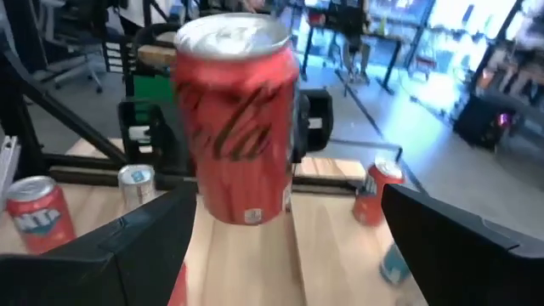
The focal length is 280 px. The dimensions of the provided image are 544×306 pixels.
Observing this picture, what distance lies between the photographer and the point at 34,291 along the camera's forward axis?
1.60 inches

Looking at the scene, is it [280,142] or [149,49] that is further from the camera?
[149,49]

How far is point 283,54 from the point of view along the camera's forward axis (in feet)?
0.426

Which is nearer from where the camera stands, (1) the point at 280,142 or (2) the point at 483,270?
(2) the point at 483,270

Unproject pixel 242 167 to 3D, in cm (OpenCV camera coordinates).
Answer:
(-1.4, 0.9, 14.6)

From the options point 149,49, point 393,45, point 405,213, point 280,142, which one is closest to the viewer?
point 405,213

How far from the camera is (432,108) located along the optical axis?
3.652 m

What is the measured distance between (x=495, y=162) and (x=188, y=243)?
3440 millimetres

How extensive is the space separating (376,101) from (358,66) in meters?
0.752

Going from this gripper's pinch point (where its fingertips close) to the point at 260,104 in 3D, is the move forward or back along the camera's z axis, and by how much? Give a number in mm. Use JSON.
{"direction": "forward", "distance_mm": 19}

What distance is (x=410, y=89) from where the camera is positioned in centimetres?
418.1

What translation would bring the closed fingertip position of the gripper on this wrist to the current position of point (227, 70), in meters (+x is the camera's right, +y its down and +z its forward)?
(-0.029, -0.052, 0.009)

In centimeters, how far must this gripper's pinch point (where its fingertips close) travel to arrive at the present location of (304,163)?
65.8

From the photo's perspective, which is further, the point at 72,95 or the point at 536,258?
the point at 72,95

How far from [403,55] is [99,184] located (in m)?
4.637

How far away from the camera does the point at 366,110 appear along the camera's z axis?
11.214 ft

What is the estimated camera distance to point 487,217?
197.0 cm

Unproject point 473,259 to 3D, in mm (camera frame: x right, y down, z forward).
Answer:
(49, 27, 66)

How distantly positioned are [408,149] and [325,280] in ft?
8.606

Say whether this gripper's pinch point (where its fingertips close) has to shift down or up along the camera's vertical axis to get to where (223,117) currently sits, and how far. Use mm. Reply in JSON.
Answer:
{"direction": "up", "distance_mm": 34}

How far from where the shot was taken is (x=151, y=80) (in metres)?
1.464

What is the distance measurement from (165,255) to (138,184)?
0.377 m

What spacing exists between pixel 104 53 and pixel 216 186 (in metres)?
1.756

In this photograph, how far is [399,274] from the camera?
1.340 feet

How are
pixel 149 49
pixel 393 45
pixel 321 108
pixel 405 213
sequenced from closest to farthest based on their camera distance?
pixel 405 213, pixel 321 108, pixel 149 49, pixel 393 45

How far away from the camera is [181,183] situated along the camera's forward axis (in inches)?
23.44

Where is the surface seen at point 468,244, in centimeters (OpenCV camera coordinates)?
(4.9, 2.3, 6.7)
